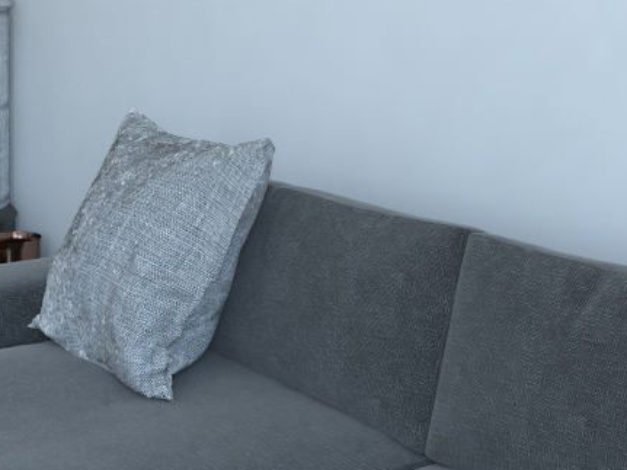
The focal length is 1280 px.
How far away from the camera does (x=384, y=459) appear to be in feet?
7.21

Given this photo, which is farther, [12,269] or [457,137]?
[12,269]

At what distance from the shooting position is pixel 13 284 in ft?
9.10

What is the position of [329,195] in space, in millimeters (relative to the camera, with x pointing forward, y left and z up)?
(2522, -31, 77)

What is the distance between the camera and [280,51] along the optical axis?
313 cm

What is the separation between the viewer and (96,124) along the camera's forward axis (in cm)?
393

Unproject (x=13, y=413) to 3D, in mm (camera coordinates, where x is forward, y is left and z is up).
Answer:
(2311, 523, -306)

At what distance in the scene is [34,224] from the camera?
14.3 ft

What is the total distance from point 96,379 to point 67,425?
222 millimetres

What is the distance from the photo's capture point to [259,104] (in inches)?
127

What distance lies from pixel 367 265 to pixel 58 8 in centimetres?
211

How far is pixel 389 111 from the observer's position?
2.83 meters

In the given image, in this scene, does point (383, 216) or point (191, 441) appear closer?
point (191, 441)

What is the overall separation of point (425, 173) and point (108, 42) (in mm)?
1434

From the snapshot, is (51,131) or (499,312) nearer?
(499,312)

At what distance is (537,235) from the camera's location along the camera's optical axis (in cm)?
253

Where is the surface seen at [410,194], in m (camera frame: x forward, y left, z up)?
(2.81, -0.21, 0.09)

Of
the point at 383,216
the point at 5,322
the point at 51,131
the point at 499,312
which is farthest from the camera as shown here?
the point at 51,131

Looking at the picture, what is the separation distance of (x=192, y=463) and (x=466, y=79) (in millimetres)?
991

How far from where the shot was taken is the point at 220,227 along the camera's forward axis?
8.03ft

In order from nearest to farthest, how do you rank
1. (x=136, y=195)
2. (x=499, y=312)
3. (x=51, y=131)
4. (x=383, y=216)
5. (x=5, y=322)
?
1. (x=499, y=312)
2. (x=383, y=216)
3. (x=136, y=195)
4. (x=5, y=322)
5. (x=51, y=131)

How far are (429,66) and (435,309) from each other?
2.25 ft

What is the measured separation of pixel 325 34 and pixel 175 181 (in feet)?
2.20
